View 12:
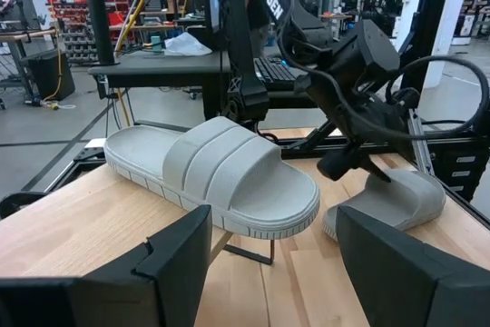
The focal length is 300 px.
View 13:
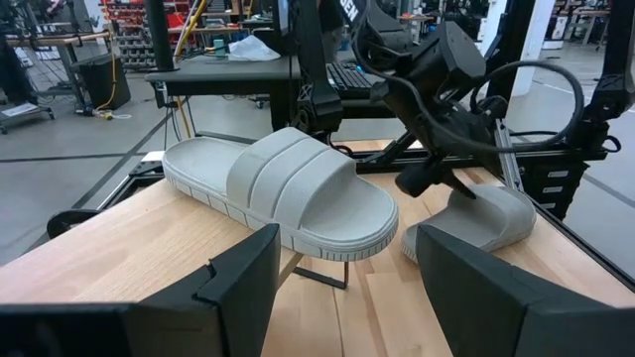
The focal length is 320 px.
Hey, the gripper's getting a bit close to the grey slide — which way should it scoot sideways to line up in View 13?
Right.
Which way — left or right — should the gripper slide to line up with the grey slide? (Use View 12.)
Right.
